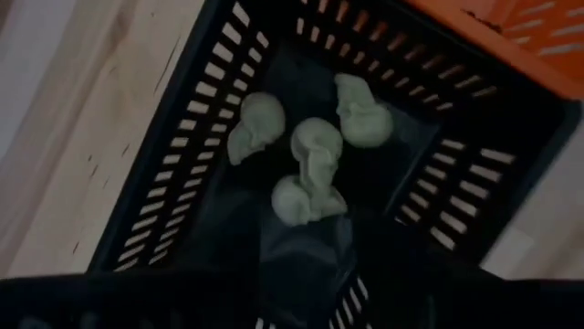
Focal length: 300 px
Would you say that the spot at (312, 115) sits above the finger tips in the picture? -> Yep.
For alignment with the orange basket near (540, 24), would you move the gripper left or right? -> With respect to the fingers, the orange basket near (540, 24) is located on the right.
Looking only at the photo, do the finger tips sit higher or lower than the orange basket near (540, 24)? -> In the photo, the finger tips appear lower than the orange basket near (540, 24).
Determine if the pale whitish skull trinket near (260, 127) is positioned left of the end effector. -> Yep.
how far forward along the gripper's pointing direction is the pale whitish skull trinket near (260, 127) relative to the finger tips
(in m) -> For the fingertips to be even with the pale whitish skull trinket near (260, 127), the arm must advance 0.026 m.
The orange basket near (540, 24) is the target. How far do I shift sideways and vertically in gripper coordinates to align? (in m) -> To center the orange basket near (540, 24) on the tool axis, the gripper moves 0.080 m to the right and 0.068 m up.
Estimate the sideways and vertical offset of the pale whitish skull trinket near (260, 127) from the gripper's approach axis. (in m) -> The in-plane displacement from the gripper axis to the pale whitish skull trinket near (260, 127) amounts to 0.024 m to the left and 0.028 m up.
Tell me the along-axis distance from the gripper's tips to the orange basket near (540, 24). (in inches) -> Along the tool axis, the orange basket near (540, 24) sits beyond the tool tip by 0.9 in.
